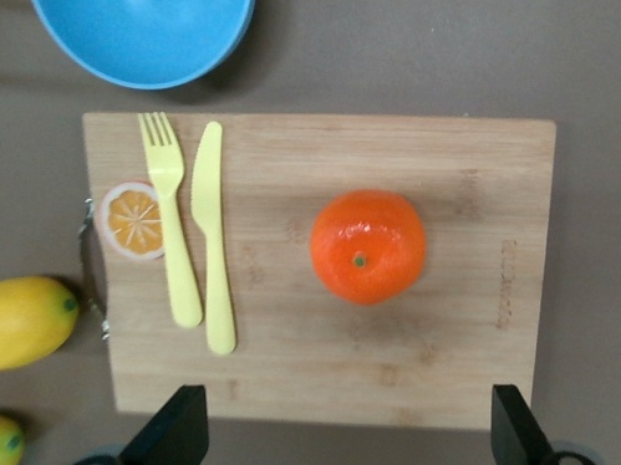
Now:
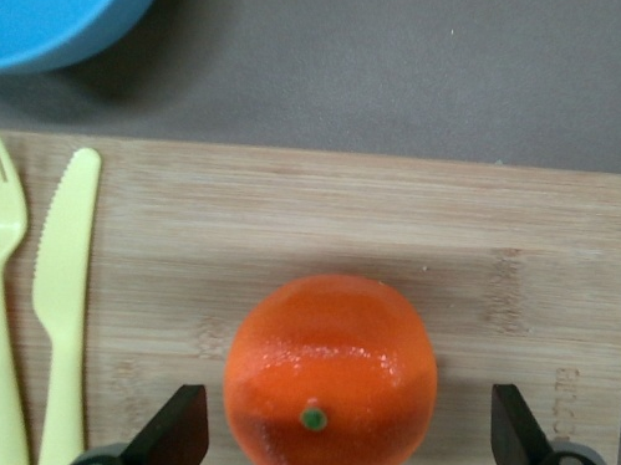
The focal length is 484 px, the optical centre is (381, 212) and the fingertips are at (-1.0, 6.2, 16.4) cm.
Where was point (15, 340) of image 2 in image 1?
[186, 236]
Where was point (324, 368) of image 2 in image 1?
[363, 236]
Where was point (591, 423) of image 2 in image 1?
[525, 272]
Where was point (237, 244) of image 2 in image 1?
[306, 174]
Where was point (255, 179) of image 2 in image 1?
[314, 134]
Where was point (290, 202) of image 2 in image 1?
[336, 147]
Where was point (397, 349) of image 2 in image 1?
[401, 226]
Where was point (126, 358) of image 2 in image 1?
[247, 244]
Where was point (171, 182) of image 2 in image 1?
[264, 139]
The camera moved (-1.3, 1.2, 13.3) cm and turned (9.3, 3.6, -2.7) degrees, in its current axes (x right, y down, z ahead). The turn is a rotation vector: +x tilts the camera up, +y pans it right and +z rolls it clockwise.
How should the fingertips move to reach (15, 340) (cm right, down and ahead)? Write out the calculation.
In image 1: (186, 236)
Lens distortion: small
With the camera's turn undone = (186, 236) rotated by (-9.3, -3.6, 2.7) degrees = (142, 307)
Parallax in x = 142 - 15 = 127 px
Pixels from centre = 142 - 381 = -239 px
Depth = (focal length * move right - pixels from centre * move ahead) / parallax = (484 * (-1.3) - (-239) * 13.3) / 127 = (-629.2 - (-3178.7)) / 127 = 2549.5 / 127 = 20.1 cm
Right of the camera: about -15.4 cm
Down from the camera: about 5.4 cm
From the fingertips = (right, down, depth) - fingertips = (-15.4, 5.4, 20.1) - (-1.0, 6.2, 16.4) = (-14.4, -0.8, 3.7) cm
Would the fingertips close on that exact spot? no
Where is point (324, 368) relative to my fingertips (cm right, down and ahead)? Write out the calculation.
In image 1: (363, 236)
Lens distortion: small
With the camera's turn undone = (363, 236) rotated by (-9.3, -3.6, 2.7) degrees = (329, 315)
Parallax in y = 315 - 368 = -53 px
Pixels from centre = 315 - 212 = 103 px
Depth = (focal length * move down - pixels from centre * move ahead) / parallax = (484 * 1.2 - 103 * 13.3) / (-53) = (580.8 - 1369.9) / (-53) = -789.1 / (-53) = 14.9 cm
Right of the camera = (x - centre x) * depth / focal length = (324 - 381) * 14.9 / 484 = -1.8 cm
Down from the camera = (y - centre y) * depth / focal length = (368 - 212) * 14.9 / 484 = 4.8 cm
From the fingertips = (right, down, depth) - fingertips = (-1.8, 4.8, 14.9) - (-1.0, 6.2, 16.4) = (-0.8, -1.4, -1.5) cm
Would the fingertips close on that exact spot? maybe
